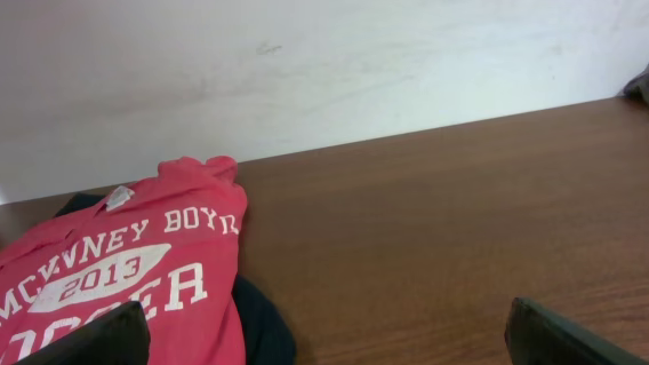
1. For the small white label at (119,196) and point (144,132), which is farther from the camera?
Point (144,132)
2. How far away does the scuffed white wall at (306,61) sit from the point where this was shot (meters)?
0.570 meters
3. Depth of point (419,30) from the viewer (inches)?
22.0 inches
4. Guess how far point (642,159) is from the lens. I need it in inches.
17.7 inches
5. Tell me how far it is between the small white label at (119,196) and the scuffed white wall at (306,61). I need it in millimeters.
333 millimeters
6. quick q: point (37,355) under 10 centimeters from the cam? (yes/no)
Yes
